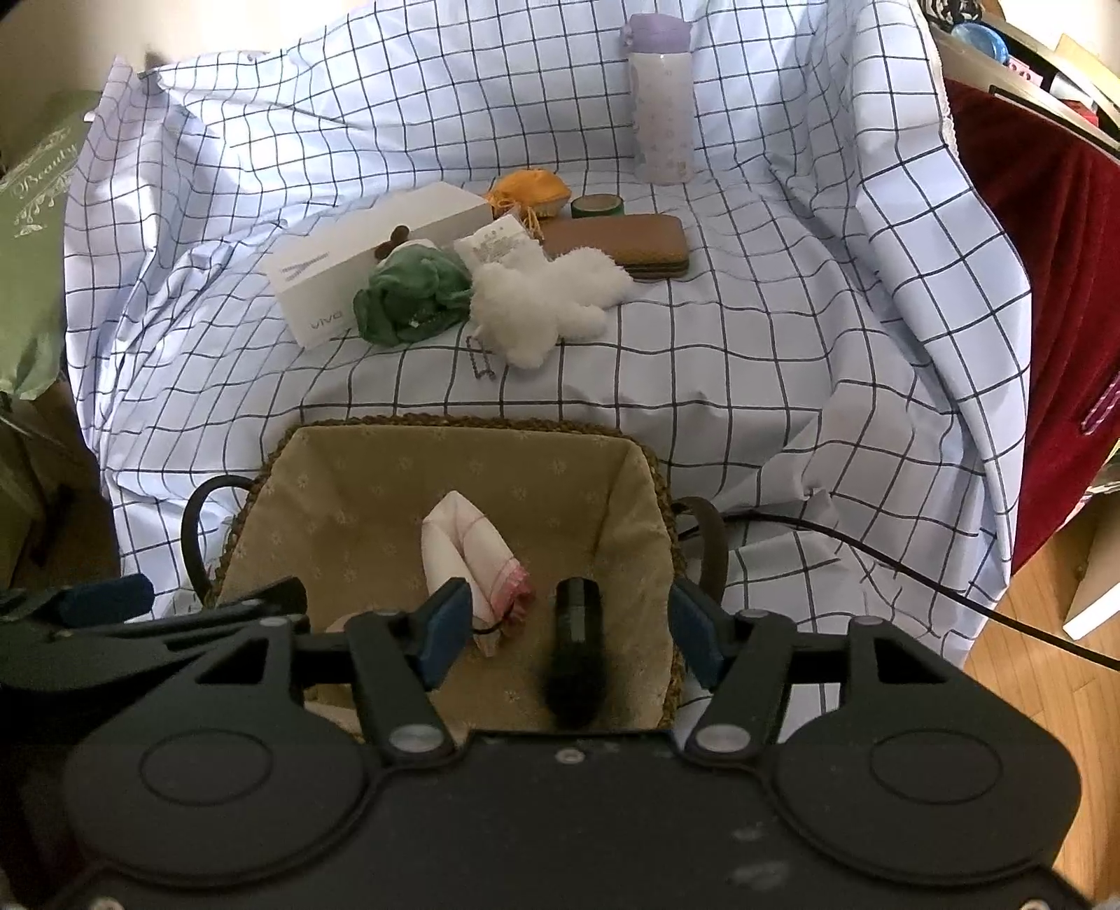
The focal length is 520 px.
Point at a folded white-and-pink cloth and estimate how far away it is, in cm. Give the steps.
Pixel: (469, 552)
Opposite edges: (425, 518), (513, 618)
Apparent size = sqrt((513 - 425)^2 + (618 - 518)^2) = 133 px
True size ≈ 7.3 cm
Depth = focal length * true size / apparent size = 520 * 7.3 / 133 = 28.5 cm
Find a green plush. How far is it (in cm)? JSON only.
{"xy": [410, 298], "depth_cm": 30.5}
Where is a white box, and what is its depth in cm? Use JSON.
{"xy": [365, 258], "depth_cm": 33.1}
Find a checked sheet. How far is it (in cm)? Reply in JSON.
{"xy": [770, 365], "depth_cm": 29.5}
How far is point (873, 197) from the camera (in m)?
0.26
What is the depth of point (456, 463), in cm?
30.6
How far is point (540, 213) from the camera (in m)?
0.40
